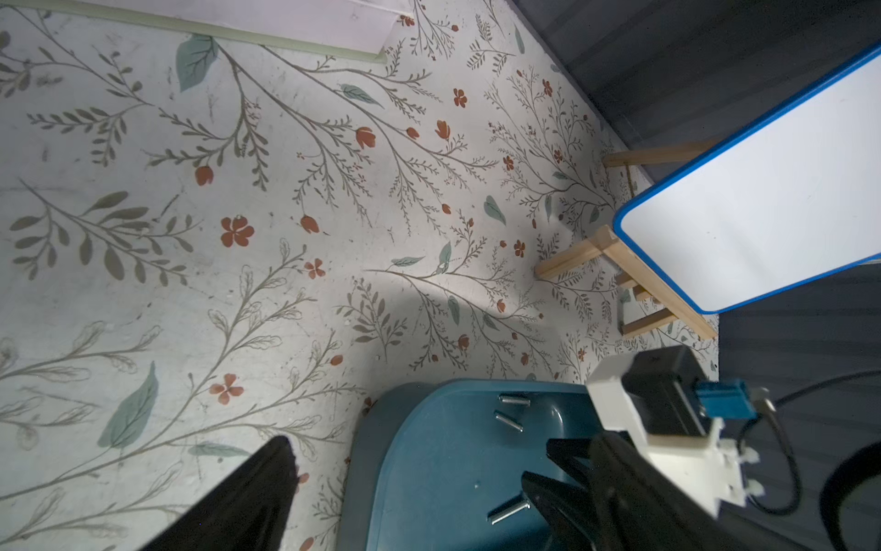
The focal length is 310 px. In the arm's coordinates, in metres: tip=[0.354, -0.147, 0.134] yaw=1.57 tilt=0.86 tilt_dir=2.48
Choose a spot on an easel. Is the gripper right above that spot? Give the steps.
Easel: at (638, 278)
Spot straight below the gripper: (327, 391)
Offset right in the picture ≈ 0.241 m
Offset up in the picture ≈ 0.078 m
Picture right, in the arm's axes = (cos(yaw), sin(yaw)) = (cos(1.57), sin(1.57)) = (0.001, 1.000)
Picture up, in the arm's axes = (-sin(yaw), cos(yaw)) = (-1.000, 0.001)
Move = offset right · picture right + offset up · picture up = 0.241 · (0.001, 1.000) + 0.078 · (-1.000, 0.001) = (-0.078, 0.241) m
New position = tip + move = (0.354, -0.147) + (-0.078, 0.241) = (0.276, 0.094) m
Length of the move = √((-0.078)² + 0.241²) = 0.253 m
Lined up (within 0.02 m)? 0.253 ≥ 0.02, so no
